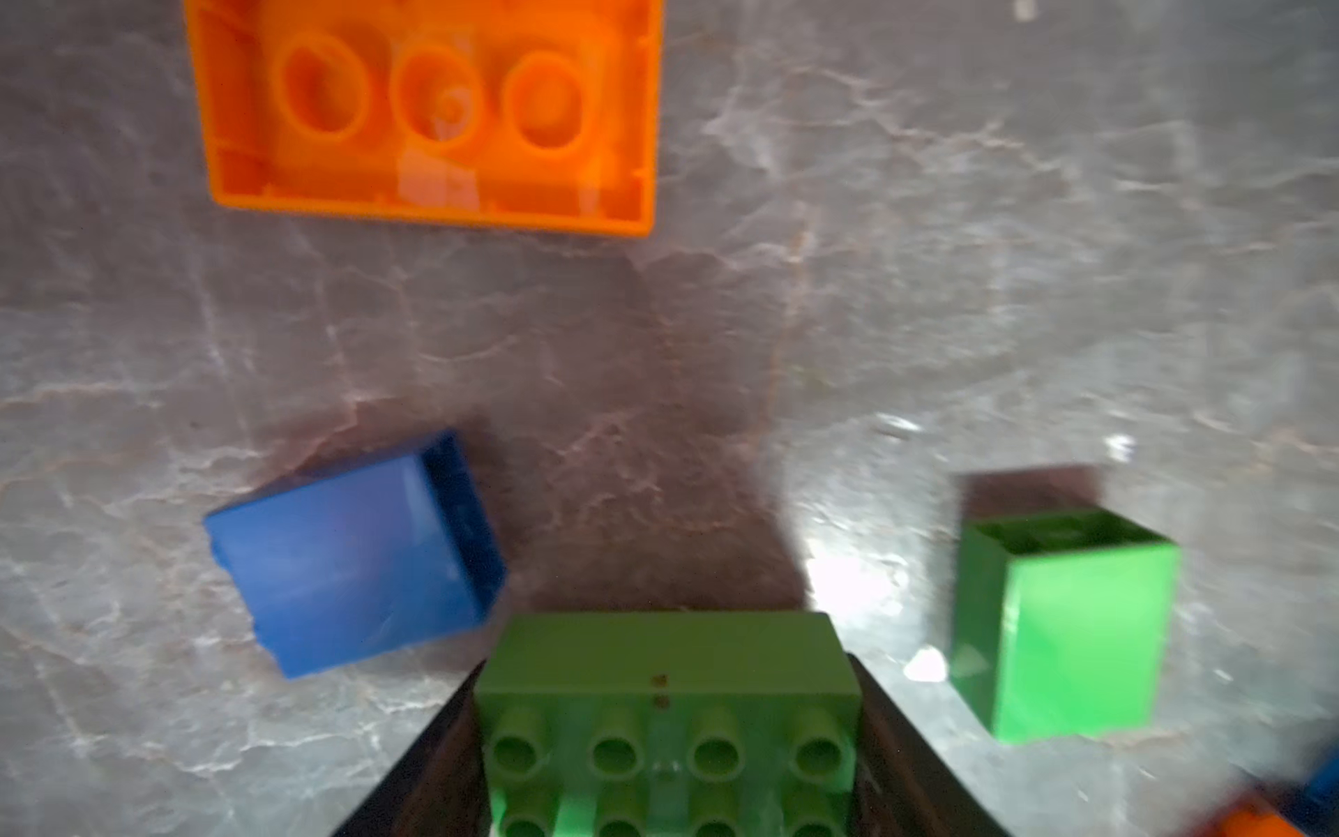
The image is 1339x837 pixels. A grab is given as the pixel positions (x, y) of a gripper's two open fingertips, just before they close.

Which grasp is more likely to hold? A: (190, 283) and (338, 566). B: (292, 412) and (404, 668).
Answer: B

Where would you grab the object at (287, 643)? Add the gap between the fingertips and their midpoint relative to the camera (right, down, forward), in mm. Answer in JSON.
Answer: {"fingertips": [[230, 586], [532, 494]], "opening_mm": 63, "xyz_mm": [-56, 23, 92]}

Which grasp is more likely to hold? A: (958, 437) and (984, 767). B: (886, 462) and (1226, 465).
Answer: A

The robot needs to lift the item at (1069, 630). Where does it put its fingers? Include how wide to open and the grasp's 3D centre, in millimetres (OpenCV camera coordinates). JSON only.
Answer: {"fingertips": [[875, 630], [1185, 624]], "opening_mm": 70, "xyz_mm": [80, 43, 102]}

